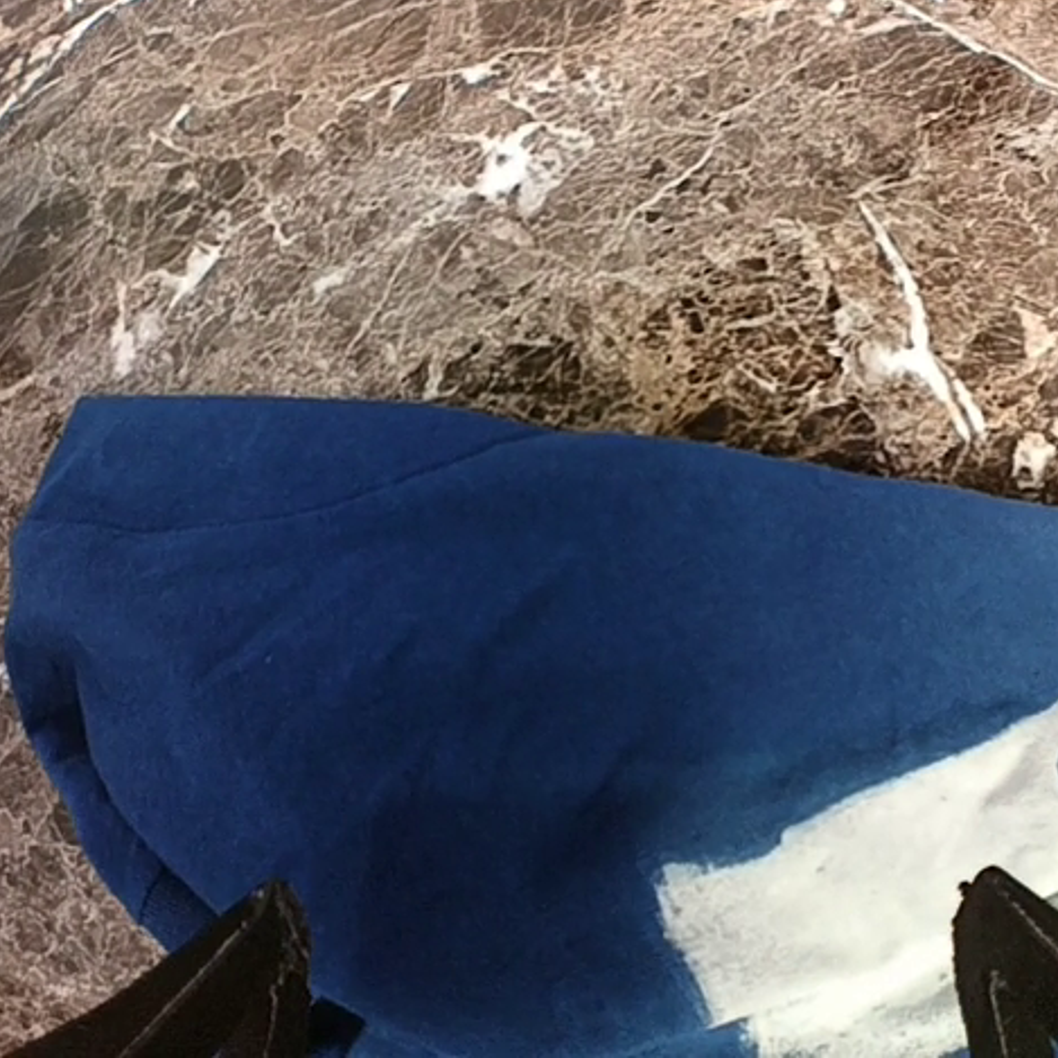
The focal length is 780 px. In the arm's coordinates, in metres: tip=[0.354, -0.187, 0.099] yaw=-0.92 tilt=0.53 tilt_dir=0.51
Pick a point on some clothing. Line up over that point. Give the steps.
Clothing: at (623, 743)
Spot straight below the gripper: (616, 848)
Offset right in the picture ~ 0.002 m
Offset up in the picture ~ 0.019 m
Picture right, in the arm's axes = (cos(yaw), sin(yaw)) = (cos(-0.92), sin(-0.92)) = (0.606, -0.796)
Picture up, in the arm's axes = (-sin(yaw), cos(yaw)) = (0.796, 0.606)
Move = offset right * picture right + offset up * picture up = 0.002 * (0.606, -0.796) + 0.019 * (0.796, 0.606) = (0.016, 0.010) m
Goal = tip + move = (0.354, -0.187) + (0.016, 0.010) = (0.370, -0.177) m
Length of the move = sqrt(0.016**2 + 0.010**2) = 0.019 m
Lined up to begin with (within 0.02 m)? 0.019 < 0.02, so yes
